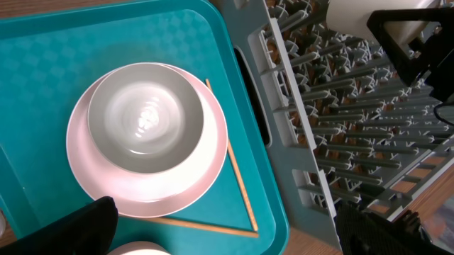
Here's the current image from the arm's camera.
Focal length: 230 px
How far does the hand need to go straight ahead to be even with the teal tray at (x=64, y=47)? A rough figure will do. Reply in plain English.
The gripper's remaining advance to be level with the teal tray is 20 cm.
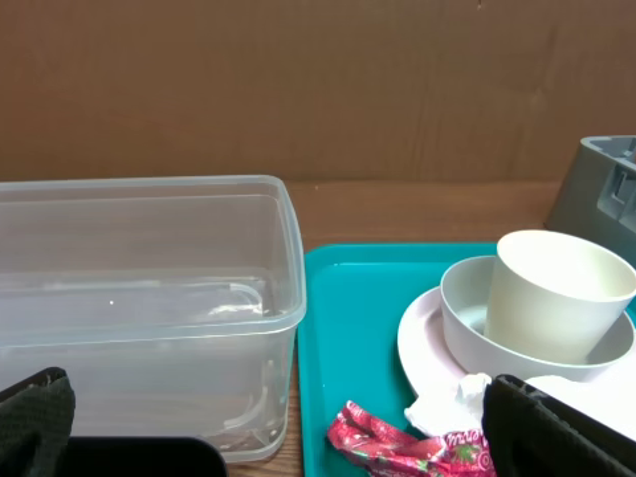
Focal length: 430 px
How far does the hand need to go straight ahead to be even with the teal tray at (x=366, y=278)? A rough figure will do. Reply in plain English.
The gripper's remaining advance to be level with the teal tray is 28 cm.
